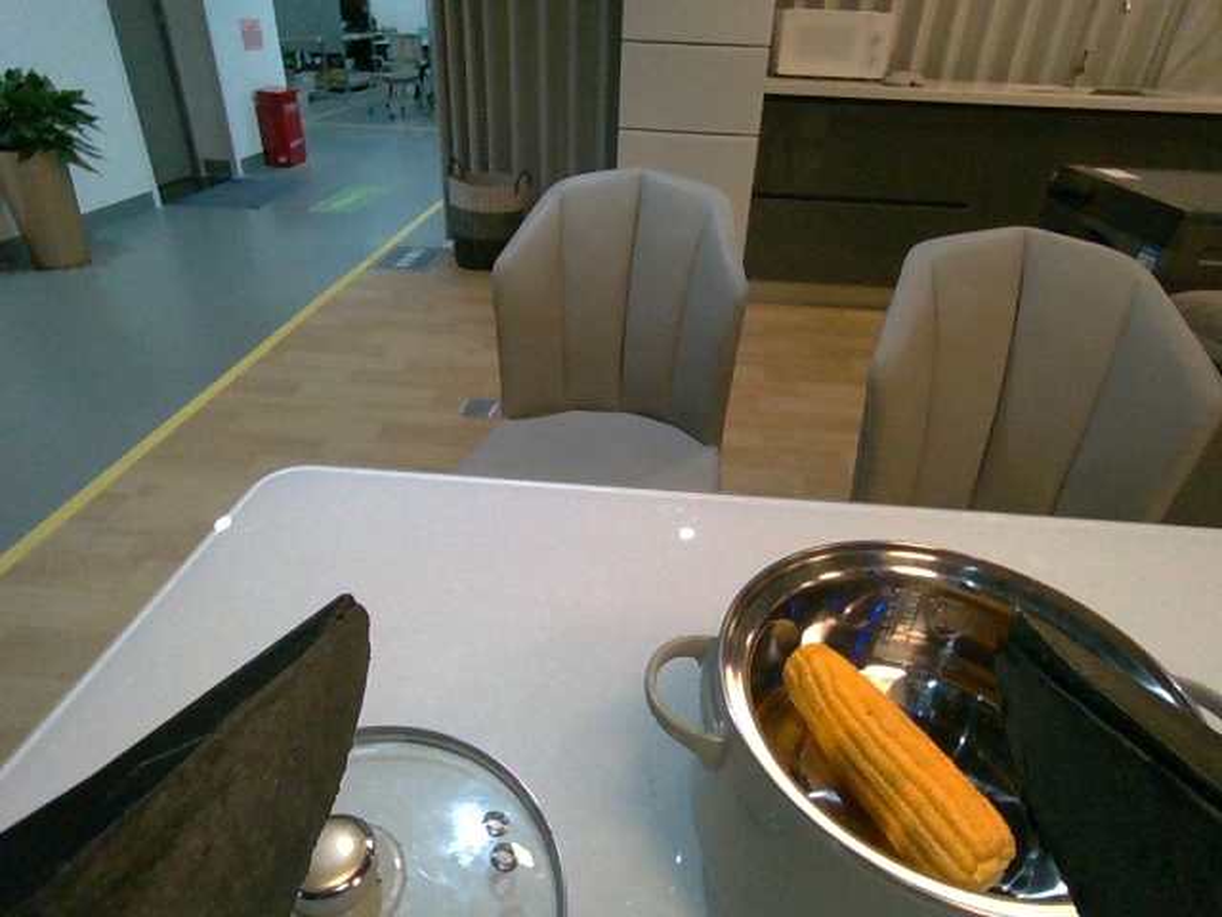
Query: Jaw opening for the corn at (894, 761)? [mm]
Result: 49 millimeters
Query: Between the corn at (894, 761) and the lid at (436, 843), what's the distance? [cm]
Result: 26.5 centimeters
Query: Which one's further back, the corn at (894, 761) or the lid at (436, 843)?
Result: the lid
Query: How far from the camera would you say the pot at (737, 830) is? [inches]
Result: 14.7 inches
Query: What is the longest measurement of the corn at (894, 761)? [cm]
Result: 15.0 centimeters
